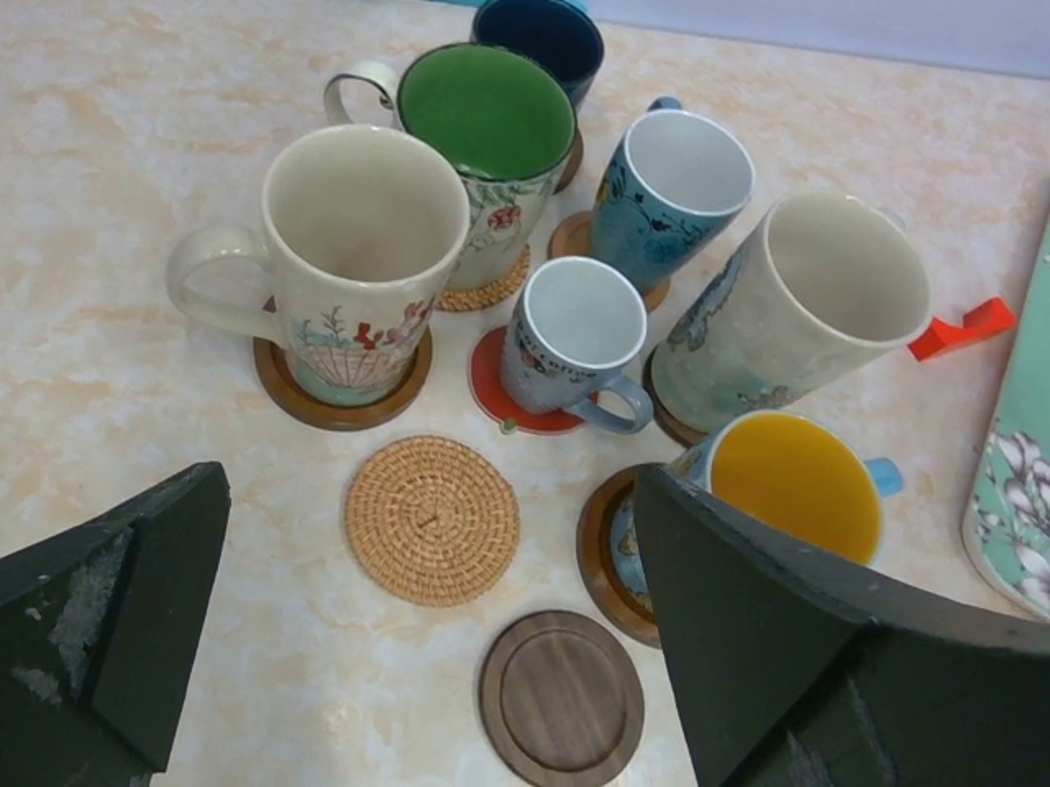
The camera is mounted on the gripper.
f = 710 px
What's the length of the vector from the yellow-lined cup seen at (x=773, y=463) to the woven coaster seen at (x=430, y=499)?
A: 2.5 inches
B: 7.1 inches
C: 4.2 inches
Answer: B
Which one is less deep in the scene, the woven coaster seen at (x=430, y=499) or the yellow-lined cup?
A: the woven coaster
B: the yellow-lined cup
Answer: B
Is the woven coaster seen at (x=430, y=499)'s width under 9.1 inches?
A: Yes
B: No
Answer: A
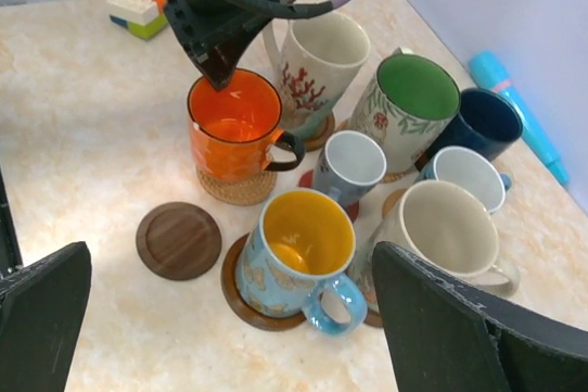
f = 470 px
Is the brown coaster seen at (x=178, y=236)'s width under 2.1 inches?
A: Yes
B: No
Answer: B
